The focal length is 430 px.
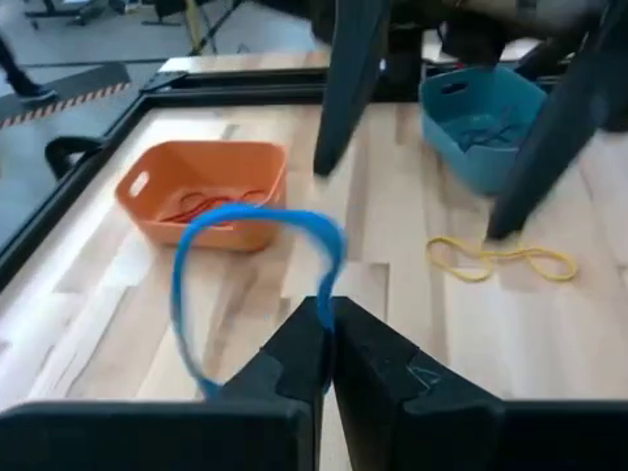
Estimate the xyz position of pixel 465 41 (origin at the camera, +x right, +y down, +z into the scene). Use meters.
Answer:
(0.058, -0.075, 0.167)

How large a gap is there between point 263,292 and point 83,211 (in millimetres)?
251

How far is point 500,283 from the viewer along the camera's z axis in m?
0.347

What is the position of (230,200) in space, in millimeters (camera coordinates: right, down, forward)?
(-88, -36, 441)

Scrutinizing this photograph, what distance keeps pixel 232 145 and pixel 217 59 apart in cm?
34.7

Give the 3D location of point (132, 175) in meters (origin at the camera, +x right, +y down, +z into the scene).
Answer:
(-0.180, -0.059, 0.410)

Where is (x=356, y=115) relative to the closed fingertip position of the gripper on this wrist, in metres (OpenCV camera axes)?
(0.008, -0.054, 0.012)

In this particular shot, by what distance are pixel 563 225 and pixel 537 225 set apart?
0.85 inches

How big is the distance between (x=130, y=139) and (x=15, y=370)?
1.113 feet

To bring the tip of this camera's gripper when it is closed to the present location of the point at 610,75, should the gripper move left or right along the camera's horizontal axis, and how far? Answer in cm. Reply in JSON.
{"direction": "right", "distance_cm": 6.9}

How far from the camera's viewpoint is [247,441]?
3.5 centimetres

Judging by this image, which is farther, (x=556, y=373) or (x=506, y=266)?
(x=506, y=266)

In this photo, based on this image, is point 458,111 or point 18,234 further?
point 458,111

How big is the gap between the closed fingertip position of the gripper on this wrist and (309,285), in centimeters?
25.2

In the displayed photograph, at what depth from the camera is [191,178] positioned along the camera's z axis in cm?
45.6

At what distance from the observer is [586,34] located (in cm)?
13.3

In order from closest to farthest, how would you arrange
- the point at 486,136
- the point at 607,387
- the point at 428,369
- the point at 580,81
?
the point at 428,369
the point at 580,81
the point at 607,387
the point at 486,136

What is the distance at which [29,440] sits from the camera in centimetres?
3.4

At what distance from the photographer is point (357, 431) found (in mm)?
78

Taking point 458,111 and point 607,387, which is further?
point 458,111

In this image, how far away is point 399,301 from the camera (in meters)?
0.343

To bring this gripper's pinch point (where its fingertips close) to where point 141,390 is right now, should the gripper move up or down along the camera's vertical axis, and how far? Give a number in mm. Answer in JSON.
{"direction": "down", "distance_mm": 95}

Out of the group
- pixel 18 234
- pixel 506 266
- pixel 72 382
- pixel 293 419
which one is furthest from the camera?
pixel 18 234

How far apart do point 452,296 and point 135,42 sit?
374.5 cm

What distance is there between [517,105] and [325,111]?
0.425 meters

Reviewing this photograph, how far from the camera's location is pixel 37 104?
8.951 feet

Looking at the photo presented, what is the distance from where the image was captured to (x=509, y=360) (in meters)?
0.299
